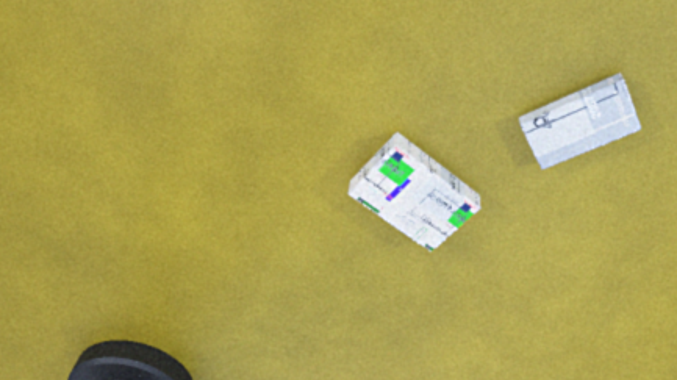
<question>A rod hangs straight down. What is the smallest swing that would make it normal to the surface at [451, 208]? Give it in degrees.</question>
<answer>0</answer>
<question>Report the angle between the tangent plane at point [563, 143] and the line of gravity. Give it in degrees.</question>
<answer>90</answer>
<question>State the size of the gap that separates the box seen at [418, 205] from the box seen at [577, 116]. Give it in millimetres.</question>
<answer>40</answer>
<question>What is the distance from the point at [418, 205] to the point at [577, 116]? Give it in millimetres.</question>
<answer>100</answer>
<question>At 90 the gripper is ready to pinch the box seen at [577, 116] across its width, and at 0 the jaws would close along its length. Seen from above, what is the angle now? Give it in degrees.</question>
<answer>28</answer>
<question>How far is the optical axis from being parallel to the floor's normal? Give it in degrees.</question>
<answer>35</answer>
